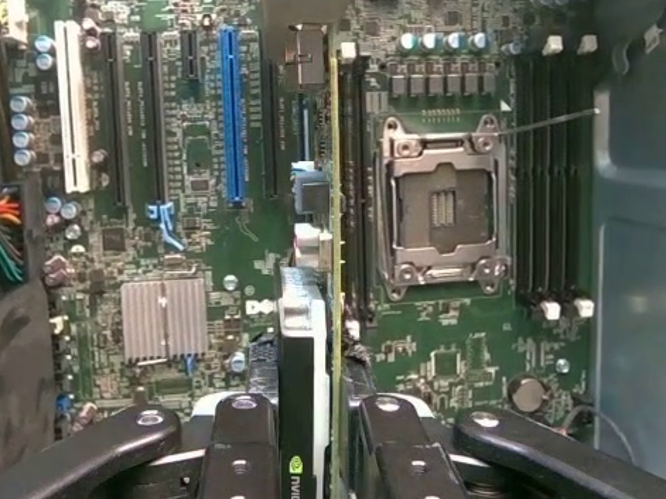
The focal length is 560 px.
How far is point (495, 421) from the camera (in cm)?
10.0
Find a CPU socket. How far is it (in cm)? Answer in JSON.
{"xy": [441, 183], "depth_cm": 31.1}
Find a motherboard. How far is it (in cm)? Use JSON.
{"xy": [174, 147], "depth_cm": 29.8}
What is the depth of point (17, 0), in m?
0.274
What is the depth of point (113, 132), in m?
0.292
